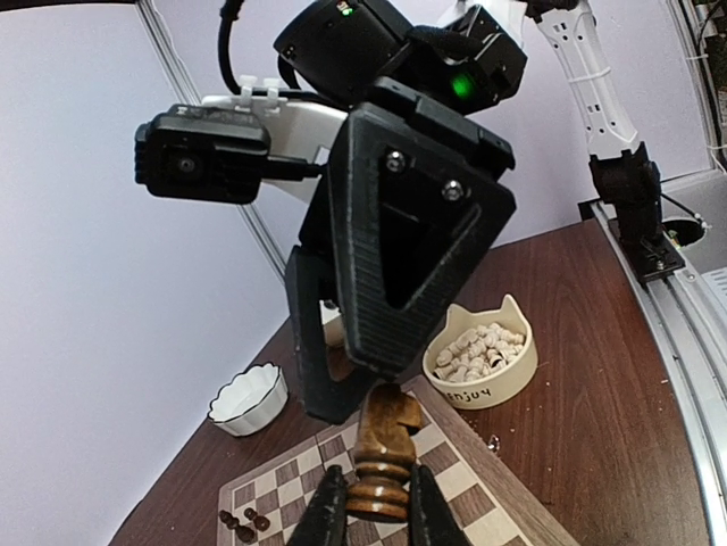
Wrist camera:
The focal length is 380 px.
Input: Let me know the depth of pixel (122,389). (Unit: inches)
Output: Estimated at 21.2in.
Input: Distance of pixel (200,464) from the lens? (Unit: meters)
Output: Somewhere near 0.502m.
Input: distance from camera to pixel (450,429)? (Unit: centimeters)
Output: It's roughly 33.5cm from the lens.
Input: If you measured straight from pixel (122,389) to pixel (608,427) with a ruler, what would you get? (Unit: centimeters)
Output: Roughly 68.7cm in a straight line.
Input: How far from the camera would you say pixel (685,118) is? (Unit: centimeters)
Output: Maybe 50.8cm.
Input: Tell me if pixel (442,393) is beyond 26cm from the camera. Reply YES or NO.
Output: YES.
